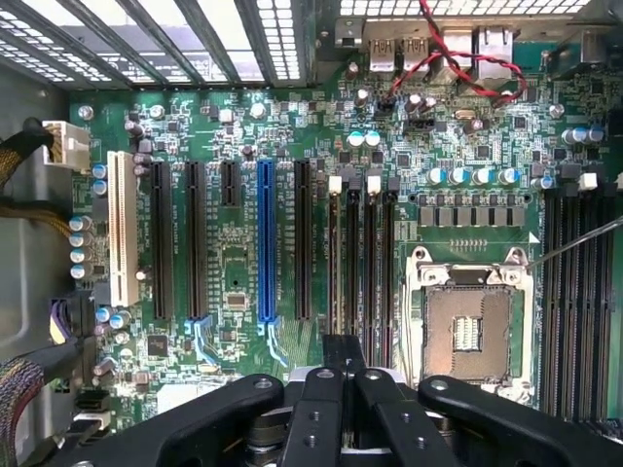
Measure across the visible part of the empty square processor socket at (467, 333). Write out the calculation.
Real size ≈ 4.9 cm
Edge pixels: (426, 332), (508, 334)
Size in the image = sqrt((508 - 426)^2 + (334 - 332)^2) = 82 px
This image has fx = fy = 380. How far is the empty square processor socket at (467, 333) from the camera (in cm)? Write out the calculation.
Depth = focal length * real size / size in the image = 380 * 4.9 / 82 = 22.7 cm
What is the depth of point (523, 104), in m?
0.218
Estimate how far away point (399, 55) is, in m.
0.212
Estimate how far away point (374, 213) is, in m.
0.219
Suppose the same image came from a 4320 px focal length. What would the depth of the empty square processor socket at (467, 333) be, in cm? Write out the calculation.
Depth = focal length * real size / size in the image = 4320 * 4.9 / 82 = 258.1 cm
